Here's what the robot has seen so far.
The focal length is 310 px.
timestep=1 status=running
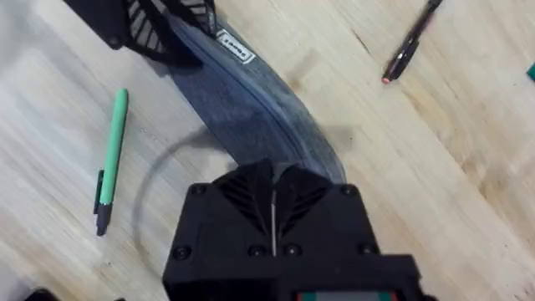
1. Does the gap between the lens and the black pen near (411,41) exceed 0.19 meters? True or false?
true
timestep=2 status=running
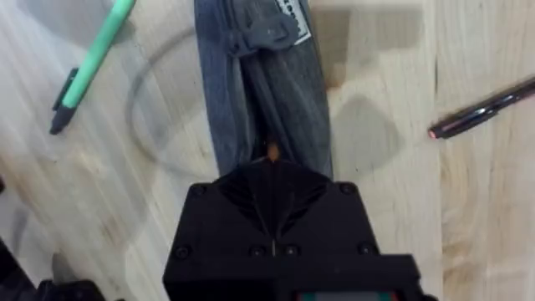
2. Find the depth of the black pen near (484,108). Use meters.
Roughly 0.256 meters.
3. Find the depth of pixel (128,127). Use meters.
0.272 meters.
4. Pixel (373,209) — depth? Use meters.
I'd say 0.303 meters.
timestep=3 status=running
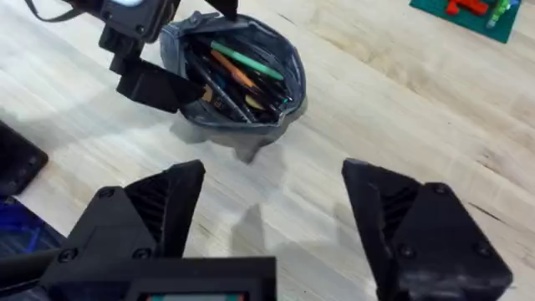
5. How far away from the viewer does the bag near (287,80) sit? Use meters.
Looks like 0.412 meters.
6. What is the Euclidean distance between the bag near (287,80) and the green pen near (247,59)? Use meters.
Roughly 0.066 meters in a straight line.
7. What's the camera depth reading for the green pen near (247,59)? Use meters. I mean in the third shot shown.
0.426 meters or so.
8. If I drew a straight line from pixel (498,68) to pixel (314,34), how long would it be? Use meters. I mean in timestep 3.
About 0.285 meters, straight-line.
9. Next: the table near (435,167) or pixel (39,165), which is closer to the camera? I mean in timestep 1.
The closer one is pixel (39,165).
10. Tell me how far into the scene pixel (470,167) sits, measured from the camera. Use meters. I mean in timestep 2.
Maybe 0.285 meters.
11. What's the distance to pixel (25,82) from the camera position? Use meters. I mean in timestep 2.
Roughly 0.256 meters from the viewpoint.
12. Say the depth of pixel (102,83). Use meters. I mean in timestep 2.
Close to 0.257 meters.
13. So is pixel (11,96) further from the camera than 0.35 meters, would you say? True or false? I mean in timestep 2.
false
